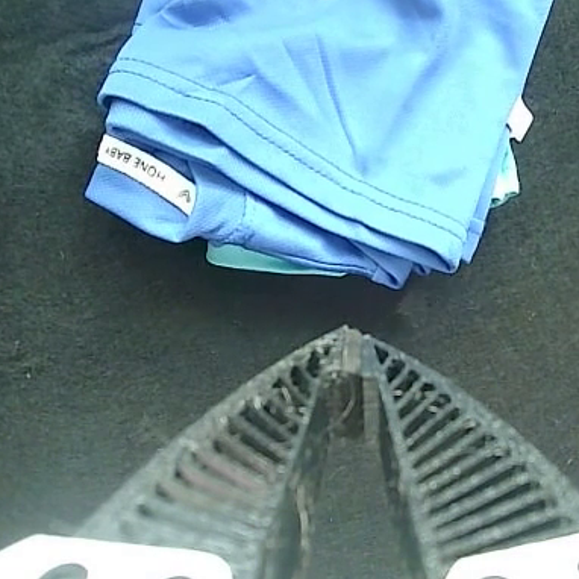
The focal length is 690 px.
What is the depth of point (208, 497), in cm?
9.0
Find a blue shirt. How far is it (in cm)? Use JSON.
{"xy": [343, 73], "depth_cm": 27.6}
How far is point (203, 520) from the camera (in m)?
0.086
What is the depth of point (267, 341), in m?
0.306
